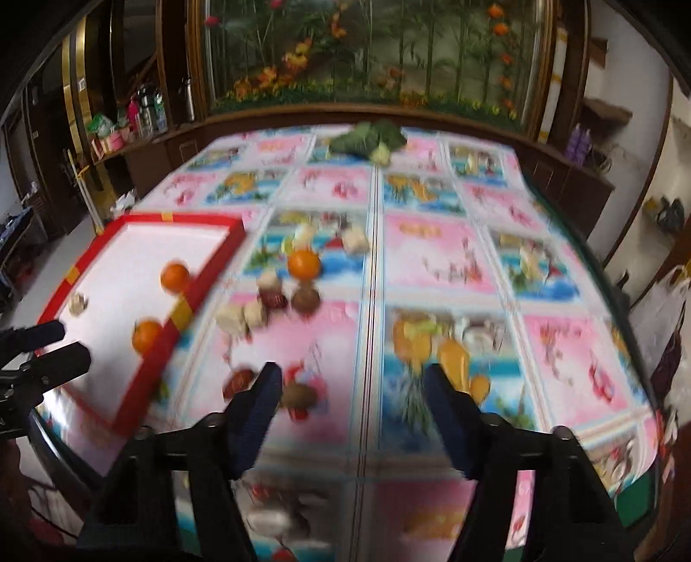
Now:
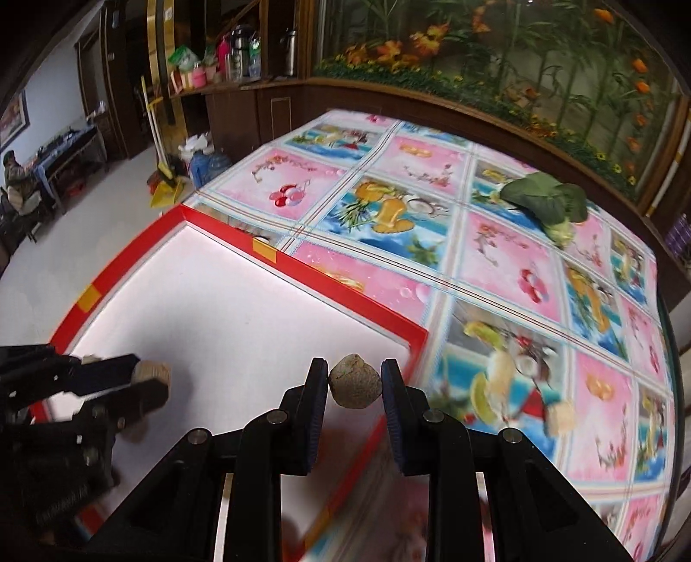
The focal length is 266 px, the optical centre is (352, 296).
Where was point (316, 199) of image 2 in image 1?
[200, 193]
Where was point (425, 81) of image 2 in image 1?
[301, 93]
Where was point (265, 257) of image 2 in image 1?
[167, 220]
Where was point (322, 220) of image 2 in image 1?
[202, 202]
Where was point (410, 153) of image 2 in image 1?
[267, 150]
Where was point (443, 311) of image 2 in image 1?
[266, 217]
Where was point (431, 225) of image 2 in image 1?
[270, 183]
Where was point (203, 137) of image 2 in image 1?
[130, 195]
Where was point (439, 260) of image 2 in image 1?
[269, 196]
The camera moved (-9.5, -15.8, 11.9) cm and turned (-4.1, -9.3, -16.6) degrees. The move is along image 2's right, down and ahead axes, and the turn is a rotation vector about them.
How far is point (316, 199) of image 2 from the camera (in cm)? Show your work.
In image 1: (200, 193)
Lens distortion: too large to triangulate
Estimated depth ≈ 28.2 cm
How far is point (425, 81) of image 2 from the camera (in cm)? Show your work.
In image 1: (301, 93)
Lens distortion: too large to triangulate
Estimated depth ≈ 83.4 cm
